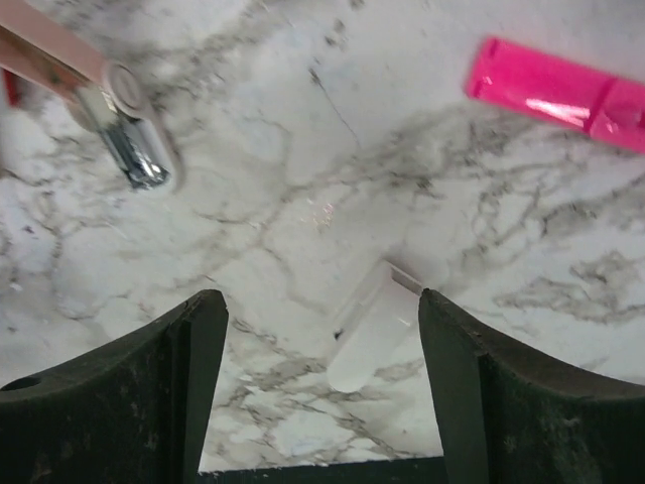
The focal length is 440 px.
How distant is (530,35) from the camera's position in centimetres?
18.0

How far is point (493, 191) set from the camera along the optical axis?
0.210 metres

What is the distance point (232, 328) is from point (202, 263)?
0.046 metres

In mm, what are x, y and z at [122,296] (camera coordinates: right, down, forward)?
(-123, 34, 273)

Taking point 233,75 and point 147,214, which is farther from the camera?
point 147,214

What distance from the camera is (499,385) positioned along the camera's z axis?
75 millimetres

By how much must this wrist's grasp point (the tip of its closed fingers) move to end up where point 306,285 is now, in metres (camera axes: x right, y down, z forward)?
(-0.008, 0.005, 0.099)

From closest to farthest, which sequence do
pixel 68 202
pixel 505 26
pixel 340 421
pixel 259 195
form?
pixel 505 26, pixel 259 195, pixel 68 202, pixel 340 421

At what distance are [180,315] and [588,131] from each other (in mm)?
179

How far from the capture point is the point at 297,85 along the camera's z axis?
20.4cm

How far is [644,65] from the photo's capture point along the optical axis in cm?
17.8

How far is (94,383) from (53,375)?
12 millimetres

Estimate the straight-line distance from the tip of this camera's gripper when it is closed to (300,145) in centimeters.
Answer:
9.5

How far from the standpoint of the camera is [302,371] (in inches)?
10.84

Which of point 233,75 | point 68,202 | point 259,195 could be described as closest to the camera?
point 233,75

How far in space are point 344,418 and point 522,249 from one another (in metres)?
0.158

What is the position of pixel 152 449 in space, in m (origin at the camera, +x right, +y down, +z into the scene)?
(-0.035, 0.043, 0.091)

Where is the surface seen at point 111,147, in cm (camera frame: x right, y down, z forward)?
(-10.0, -4.5, 21.0)

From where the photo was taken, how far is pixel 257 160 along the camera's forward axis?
22.2 cm

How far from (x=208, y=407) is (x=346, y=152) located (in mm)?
133

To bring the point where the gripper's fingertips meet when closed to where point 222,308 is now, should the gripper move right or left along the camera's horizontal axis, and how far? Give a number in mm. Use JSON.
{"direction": "left", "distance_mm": 33}

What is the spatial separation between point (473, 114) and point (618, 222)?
0.090 m

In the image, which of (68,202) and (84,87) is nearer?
(84,87)

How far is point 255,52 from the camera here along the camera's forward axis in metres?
0.201

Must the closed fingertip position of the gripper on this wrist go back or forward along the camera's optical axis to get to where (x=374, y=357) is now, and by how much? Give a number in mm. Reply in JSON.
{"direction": "forward", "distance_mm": 67}

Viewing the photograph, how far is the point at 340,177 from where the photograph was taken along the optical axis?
21.9cm
